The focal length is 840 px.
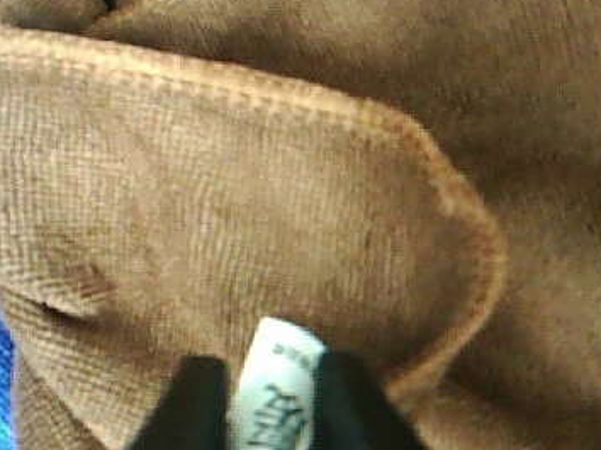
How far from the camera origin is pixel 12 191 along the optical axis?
0.427ft

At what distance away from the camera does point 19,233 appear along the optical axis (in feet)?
0.427

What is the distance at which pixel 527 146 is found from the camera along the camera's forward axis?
14.9cm

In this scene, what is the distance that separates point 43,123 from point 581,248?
91mm

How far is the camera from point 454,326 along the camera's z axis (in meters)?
0.117

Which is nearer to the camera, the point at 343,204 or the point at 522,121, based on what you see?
the point at 343,204

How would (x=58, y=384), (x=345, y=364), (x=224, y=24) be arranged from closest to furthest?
(x=345, y=364) → (x=58, y=384) → (x=224, y=24)

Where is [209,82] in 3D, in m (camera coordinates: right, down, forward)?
(-0.013, -0.020, 0.119)

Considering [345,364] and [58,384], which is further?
[58,384]

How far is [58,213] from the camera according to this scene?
5.16 inches

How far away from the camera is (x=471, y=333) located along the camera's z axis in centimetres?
11.7

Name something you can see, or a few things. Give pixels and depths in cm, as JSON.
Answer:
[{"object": "brown towel", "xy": [488, 131], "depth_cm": 15.1}]

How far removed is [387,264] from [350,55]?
5.3 cm

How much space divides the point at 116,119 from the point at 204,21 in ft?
0.143

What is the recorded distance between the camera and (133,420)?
0.431 feet

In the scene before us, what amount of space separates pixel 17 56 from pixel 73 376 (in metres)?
0.051

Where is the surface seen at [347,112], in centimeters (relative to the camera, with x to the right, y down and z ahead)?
(0.6, -1.5, 11.5)

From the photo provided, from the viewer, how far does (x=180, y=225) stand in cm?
12.8
